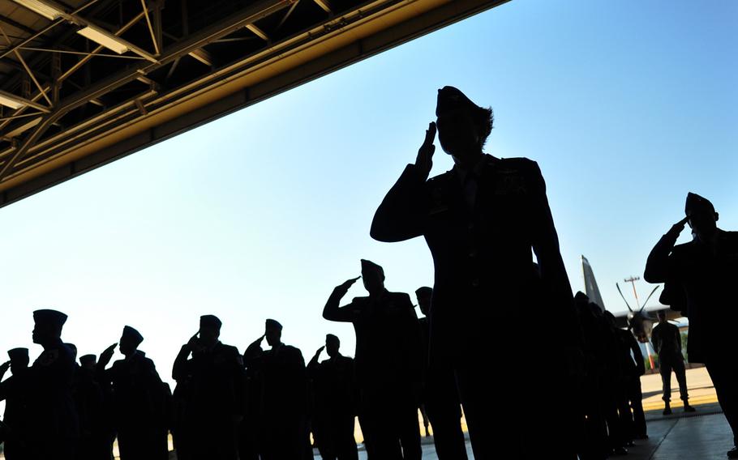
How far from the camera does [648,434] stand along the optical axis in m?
7.54

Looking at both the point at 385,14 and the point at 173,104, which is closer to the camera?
the point at 385,14

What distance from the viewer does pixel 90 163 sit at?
12289mm

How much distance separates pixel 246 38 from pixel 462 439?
7567 millimetres

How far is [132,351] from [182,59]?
6.04 m

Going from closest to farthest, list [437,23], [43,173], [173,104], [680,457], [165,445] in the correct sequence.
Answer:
[680,457], [165,445], [437,23], [173,104], [43,173]

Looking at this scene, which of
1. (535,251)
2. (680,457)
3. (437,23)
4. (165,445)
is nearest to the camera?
(535,251)

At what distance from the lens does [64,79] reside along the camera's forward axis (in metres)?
11.1

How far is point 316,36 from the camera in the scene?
30.6 ft

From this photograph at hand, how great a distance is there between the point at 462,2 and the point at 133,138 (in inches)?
272

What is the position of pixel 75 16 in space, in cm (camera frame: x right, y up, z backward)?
(-445, 323, -914)

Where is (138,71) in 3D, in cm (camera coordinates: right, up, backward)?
(-381, 262, -998)

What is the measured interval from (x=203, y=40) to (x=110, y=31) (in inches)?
67.6

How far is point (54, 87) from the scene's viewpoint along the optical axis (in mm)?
10648

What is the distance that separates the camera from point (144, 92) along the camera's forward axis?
35.9 ft

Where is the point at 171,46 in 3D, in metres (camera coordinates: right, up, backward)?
(-3.16, 2.94, -9.68)

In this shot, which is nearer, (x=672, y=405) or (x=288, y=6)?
(x=288, y=6)

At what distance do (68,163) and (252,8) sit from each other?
20.1 ft

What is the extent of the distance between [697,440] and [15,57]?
1192 cm

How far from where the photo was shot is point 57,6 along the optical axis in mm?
8906

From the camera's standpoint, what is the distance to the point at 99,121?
11.6m

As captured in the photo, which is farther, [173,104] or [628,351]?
[173,104]

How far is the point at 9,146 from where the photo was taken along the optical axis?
1351cm
